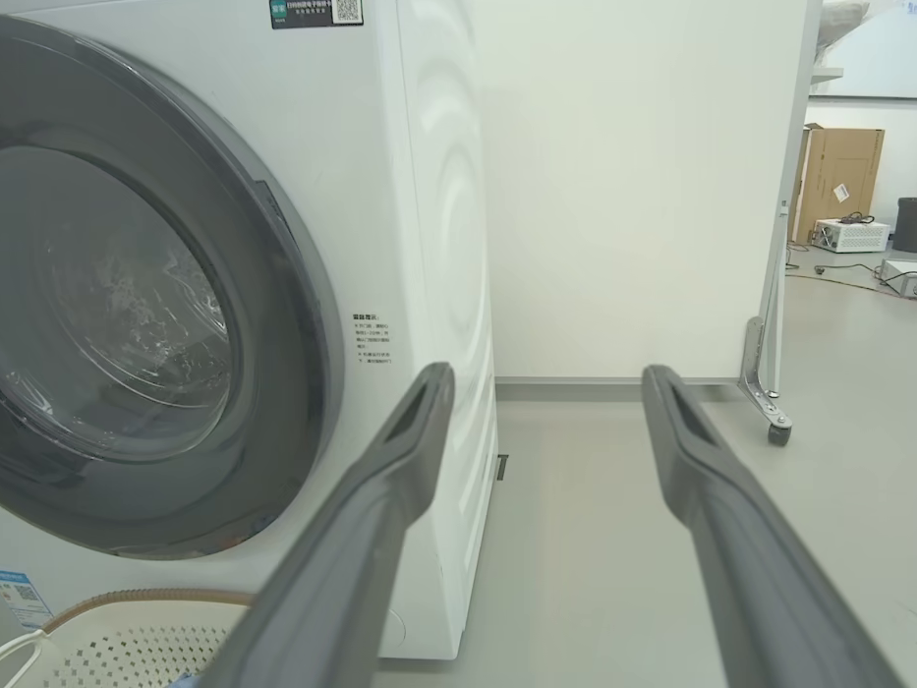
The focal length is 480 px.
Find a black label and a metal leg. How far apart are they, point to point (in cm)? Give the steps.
Black label: pixel (305, 6), depth: about 29.1 cm
Metal leg: pixel (750, 384), depth: about 108.4 cm
Difference across the image: about 68.6 cm
Depth difference = 108.4 - 29.1 = 79.3 cm
Distance = sqrt(difference across the image^2 + depth difference^2) = sqrt(68.6^2 + 79.3^2) = 104.9 cm
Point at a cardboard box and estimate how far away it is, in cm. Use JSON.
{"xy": [837, 165], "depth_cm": 257.9}
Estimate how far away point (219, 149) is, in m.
0.311
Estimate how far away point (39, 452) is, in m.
0.446
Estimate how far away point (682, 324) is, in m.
1.049
